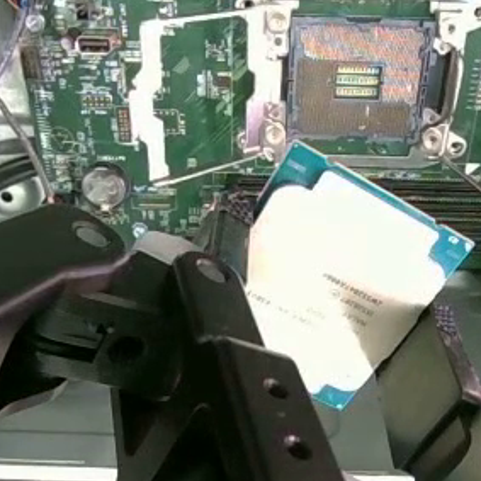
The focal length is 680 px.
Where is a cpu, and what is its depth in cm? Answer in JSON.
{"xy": [347, 291], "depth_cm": 14.7}
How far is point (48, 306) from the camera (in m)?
0.099
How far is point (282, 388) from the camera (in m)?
0.092
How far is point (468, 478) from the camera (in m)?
0.114
